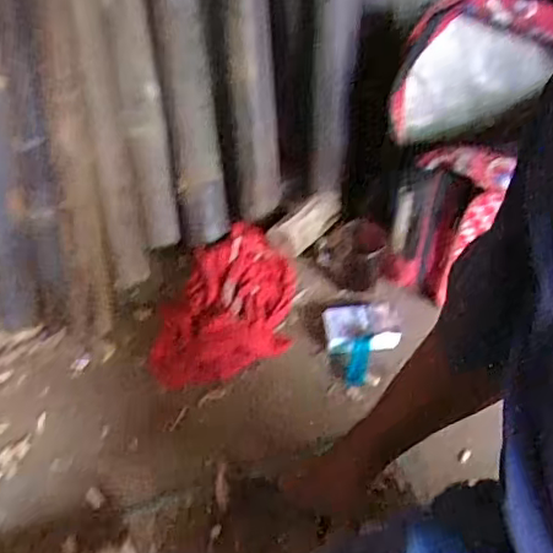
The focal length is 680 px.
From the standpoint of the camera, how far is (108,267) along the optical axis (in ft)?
3.15

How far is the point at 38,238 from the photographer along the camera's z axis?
3.112ft

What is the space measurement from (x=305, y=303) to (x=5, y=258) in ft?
1.37

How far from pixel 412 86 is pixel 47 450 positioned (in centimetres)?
65.2

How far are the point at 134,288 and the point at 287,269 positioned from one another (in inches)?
8.85

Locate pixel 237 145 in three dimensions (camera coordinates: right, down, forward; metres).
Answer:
(-0.064, -0.215, 1.119)

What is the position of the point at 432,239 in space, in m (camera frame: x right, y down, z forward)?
(0.212, -0.050, 0.927)

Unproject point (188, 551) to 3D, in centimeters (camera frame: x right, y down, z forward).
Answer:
(-9.4, 29.2, 72.9)

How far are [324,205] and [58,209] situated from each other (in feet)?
1.31

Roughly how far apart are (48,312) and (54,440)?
207mm

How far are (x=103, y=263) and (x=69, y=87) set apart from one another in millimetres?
237

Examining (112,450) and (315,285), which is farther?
(315,285)

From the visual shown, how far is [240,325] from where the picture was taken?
3.024 ft

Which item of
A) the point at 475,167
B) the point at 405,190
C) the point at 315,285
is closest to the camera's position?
the point at 475,167

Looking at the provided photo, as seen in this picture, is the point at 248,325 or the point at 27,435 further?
the point at 248,325

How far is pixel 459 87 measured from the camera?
3.049ft

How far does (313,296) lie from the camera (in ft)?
3.25

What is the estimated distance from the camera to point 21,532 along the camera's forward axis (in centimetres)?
74.3

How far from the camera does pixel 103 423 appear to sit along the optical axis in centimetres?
84.8

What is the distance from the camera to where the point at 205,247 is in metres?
1.01

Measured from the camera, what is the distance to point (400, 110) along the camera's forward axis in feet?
3.08

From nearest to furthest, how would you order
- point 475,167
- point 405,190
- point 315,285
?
point 475,167
point 405,190
point 315,285
